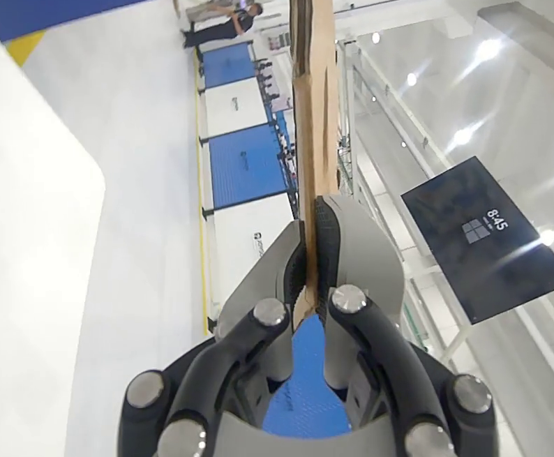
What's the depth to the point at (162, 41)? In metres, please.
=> ~4.48 m
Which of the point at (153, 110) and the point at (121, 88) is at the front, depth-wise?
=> the point at (121, 88)
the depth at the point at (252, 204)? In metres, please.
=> ~4.04 m
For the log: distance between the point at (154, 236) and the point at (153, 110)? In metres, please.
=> ~1.53 m
